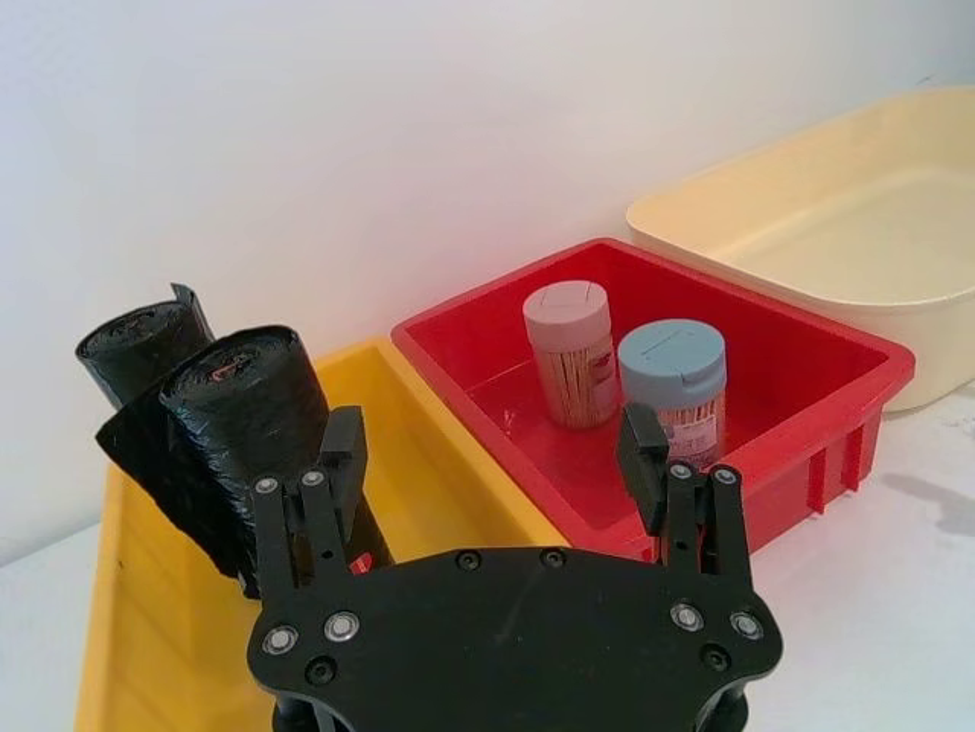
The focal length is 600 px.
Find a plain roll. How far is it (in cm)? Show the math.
Location: (139, 343)
Endpoints: (93, 379), (198, 303)
Size in pixels = √((198 - 93)² + (379 - 303)²) = 130 px
Actual size ≈ 5.3 cm
Depth = focal length · actual size / size in pixels = 600 · 5.3 / 130 = 24.5 cm
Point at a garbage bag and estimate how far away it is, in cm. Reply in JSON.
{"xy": [246, 403], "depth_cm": 18.9}
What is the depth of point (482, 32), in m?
0.433
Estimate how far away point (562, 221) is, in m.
0.523
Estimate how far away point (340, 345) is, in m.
0.473
